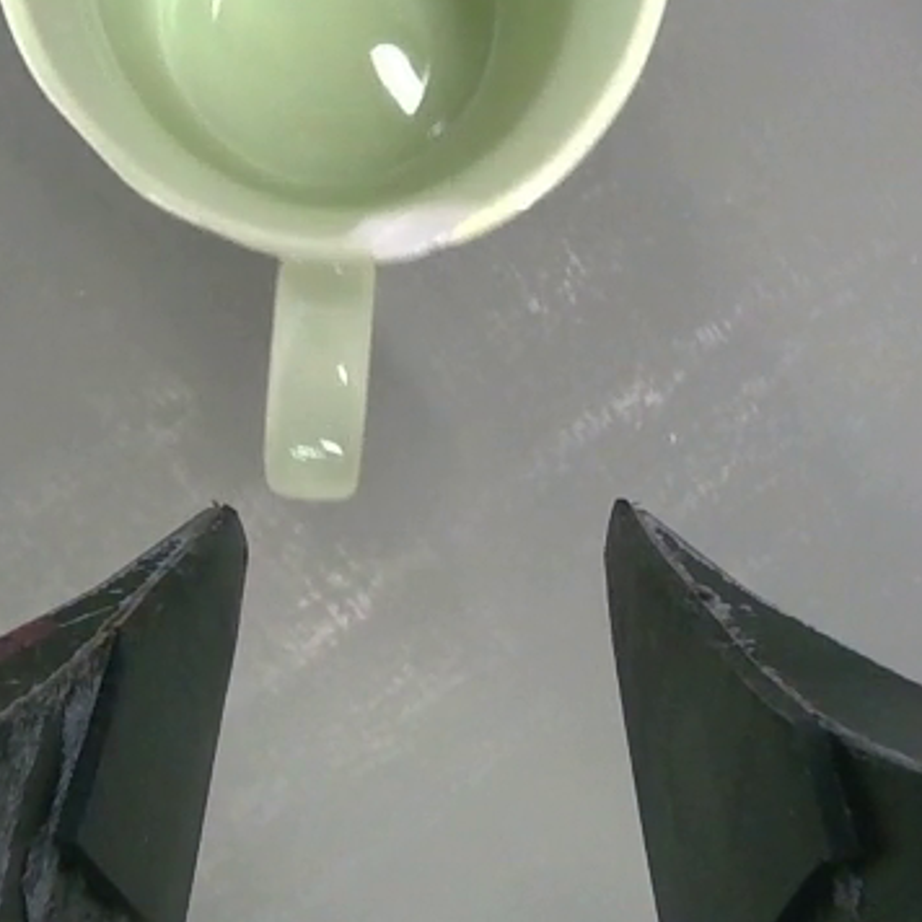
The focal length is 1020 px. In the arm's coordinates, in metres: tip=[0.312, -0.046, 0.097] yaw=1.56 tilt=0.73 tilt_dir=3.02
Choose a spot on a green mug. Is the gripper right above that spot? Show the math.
Green mug: at (343, 3)
Where the gripper would land: (392, 427)
Gap right in the image ≈ -0.011 m
Gap up in the image ≈ 0.091 m
Image right, in the arm's axes = (cos(yaw), sin(yaw)) = (cos(1.56), sin(1.56)) = (0.011, 1.000)
Image up, in the arm's axes = (-sin(yaw), cos(yaw)) = (-1.000, 0.011)
Move = gap right × image right + gap up × image up = -0.011 × (0.011, 1.000) + 0.091 × (-1.000, 0.011) = (-0.091, -0.010) m
New position = tip + move = (0.312, -0.046) + (-0.091, -0.010) = (0.221, -0.056) m
Length of the move = √((-0.091)² + (-0.010)²) = 0.092 m
Lined up (within 0.02 m)? 0.092 ≥ 0.02, so no
